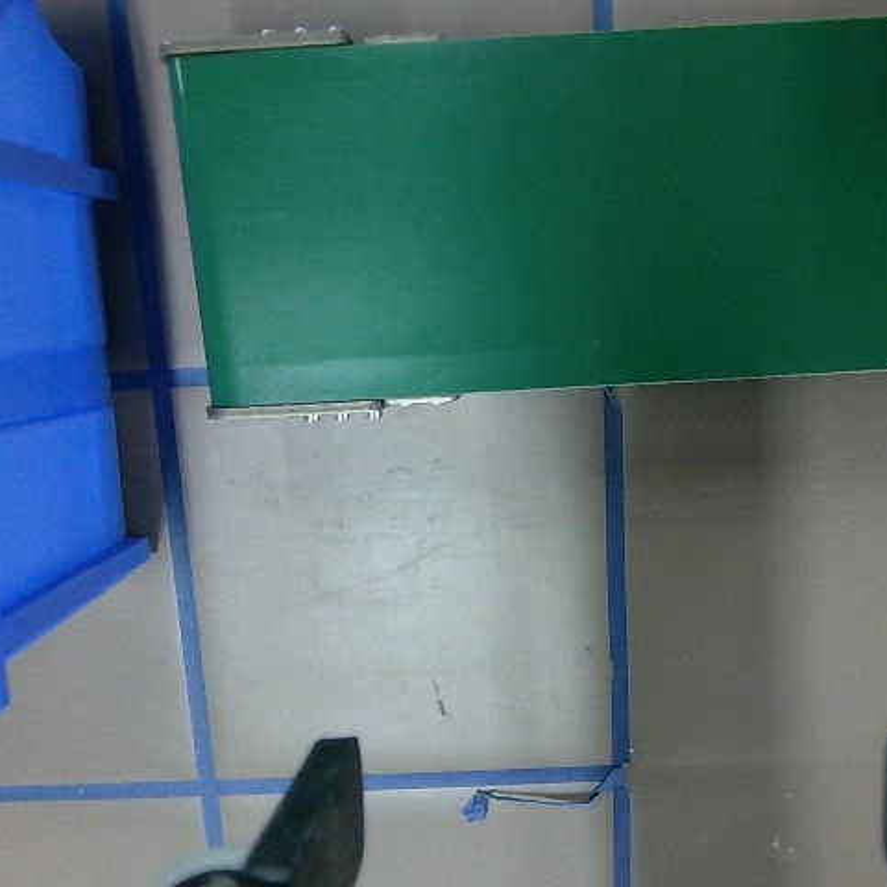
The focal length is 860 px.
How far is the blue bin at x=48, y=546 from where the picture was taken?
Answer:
Its depth is about 391 millimeters.
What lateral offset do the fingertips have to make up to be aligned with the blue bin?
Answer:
Approximately 250 millimeters to the left.
